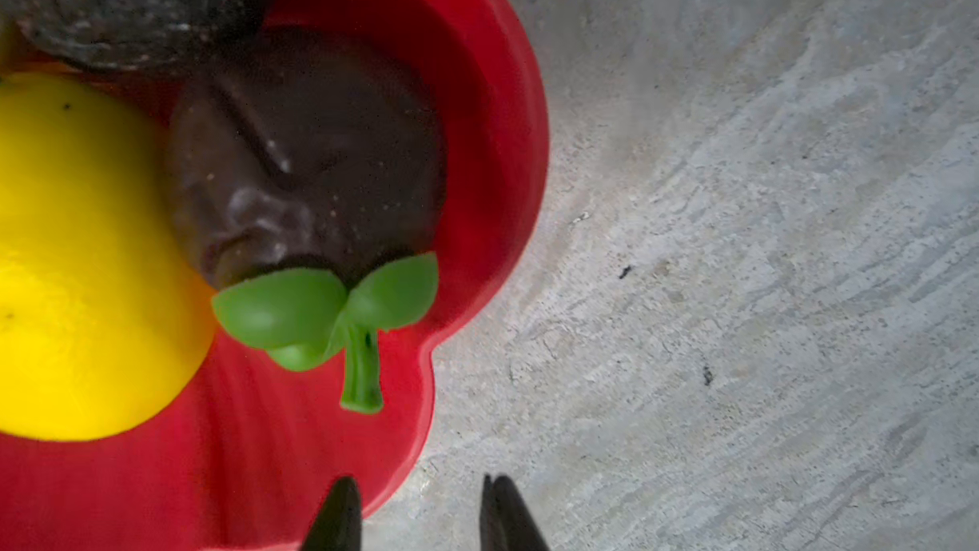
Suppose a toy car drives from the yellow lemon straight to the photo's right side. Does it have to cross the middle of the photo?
yes

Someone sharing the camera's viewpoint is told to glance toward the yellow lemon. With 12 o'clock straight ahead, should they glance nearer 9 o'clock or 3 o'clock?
9 o'clock

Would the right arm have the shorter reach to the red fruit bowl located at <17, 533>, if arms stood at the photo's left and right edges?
no

